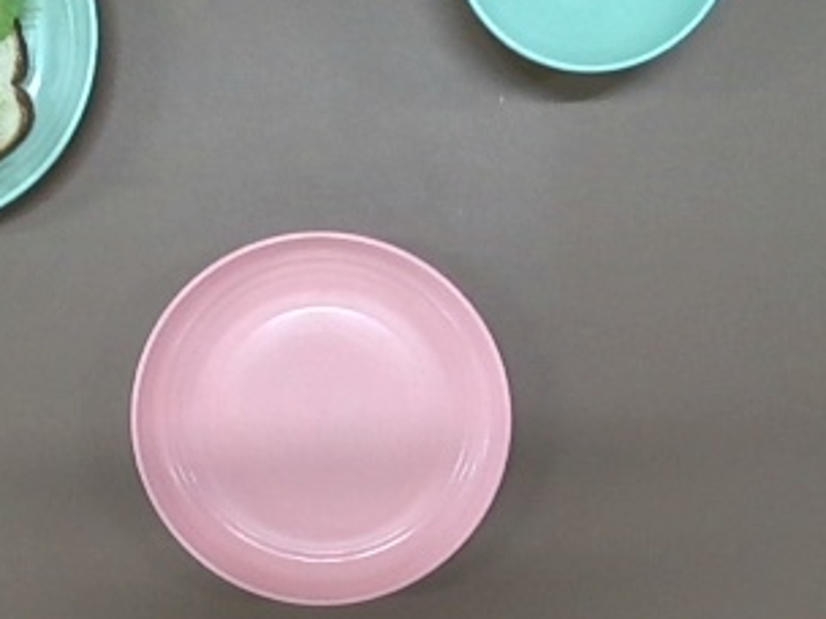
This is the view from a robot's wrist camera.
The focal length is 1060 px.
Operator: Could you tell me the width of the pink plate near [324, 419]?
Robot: 7.9 inches
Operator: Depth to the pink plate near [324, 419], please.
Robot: 22.6 inches
